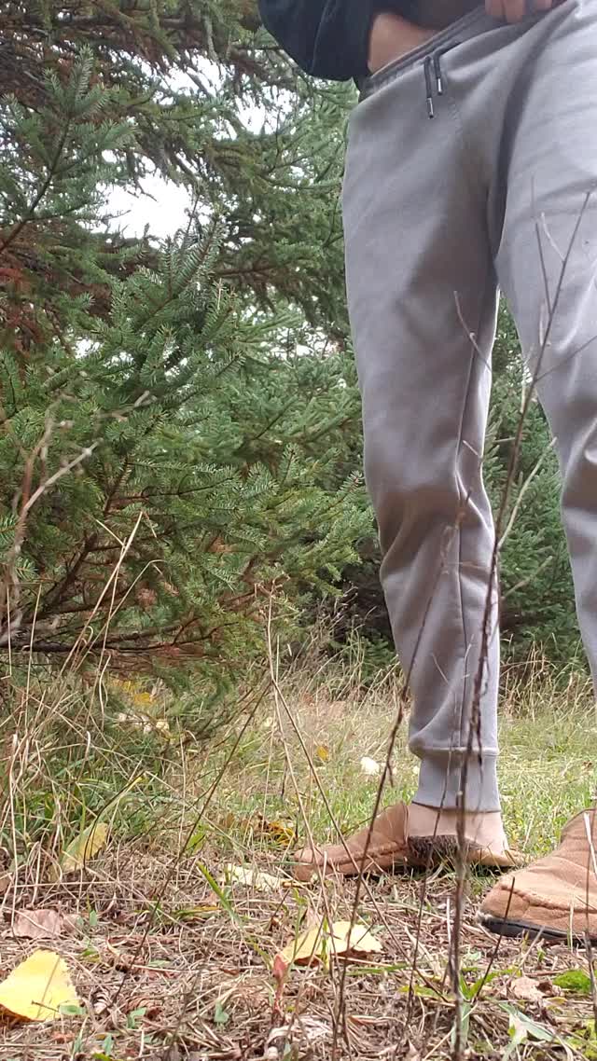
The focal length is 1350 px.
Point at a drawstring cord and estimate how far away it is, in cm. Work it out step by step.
Pixel: (436, 75)
Opposite edges: (429, 117), (451, 41)
Size in pixels = sqrt((451 - 429)**2 + (117 - 41)**2) = 79 px
Real size ~ 9.3 cm
Distance = focal length * real size / size in pixels = 1350 * 9.3 / 79 = 158.9 cm
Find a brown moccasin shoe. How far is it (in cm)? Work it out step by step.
Pixel: (391, 850)
Opposite edges: (296, 854), (510, 852)
Size in pixels = sqrt((510 - 296)**2 + (854 - 852)**2) = 214 px
Real size ~ 26.3 cm
Distance = focal length * real size / size in pixels = 1350 * 26.3 / 214 = 165.9 cm
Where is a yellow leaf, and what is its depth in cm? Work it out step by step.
Pixel: (330, 943)
Opposite edges: (281, 952), (374, 936)
Size in pixels = sqrt((374 - 281)**2 + (952 - 936)**2) = 94 px
Real size ~ 9.1 cm
Distance = focal length * real size / size in pixels = 1350 * 9.1 / 94 = 130.7 cm
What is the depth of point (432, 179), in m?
1.625
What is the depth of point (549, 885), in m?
1.445
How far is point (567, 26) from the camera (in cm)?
149.3
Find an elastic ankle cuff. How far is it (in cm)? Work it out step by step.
Pixel: (451, 783)
Opposite edges: (419, 778), (497, 786)
Size in pixels = sqrt((497 - 419)**2 + (786 - 778)**2) = 78 px
Real size ~ 9.7 cm
Distance = focal length * real size / size in pixels = 1350 * 9.7 / 78 = 167.9 cm
